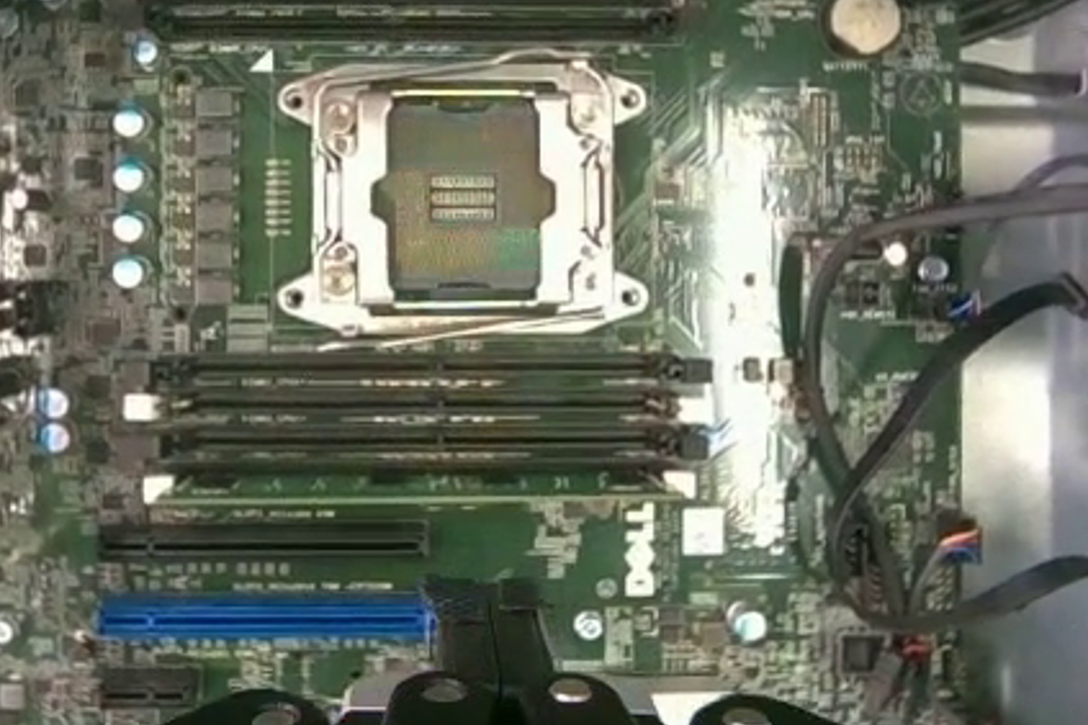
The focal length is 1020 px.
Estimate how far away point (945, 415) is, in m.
0.292
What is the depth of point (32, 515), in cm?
28.8
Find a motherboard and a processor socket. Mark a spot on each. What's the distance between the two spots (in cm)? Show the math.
Motherboard: at (371, 222), depth ~ 28.2 cm
Processor socket: at (464, 178), depth ~ 28.8 cm
Offset in the image plane ~ 2.9 cm
Depth offset = 28.8 - 28.2 = 0.6 cm
Total distance = sqrt(offset in the image plane**2 + depth offset**2) = sqrt(2.9**2 + 0.6**2) = 3.0 cm
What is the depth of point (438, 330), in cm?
28.8
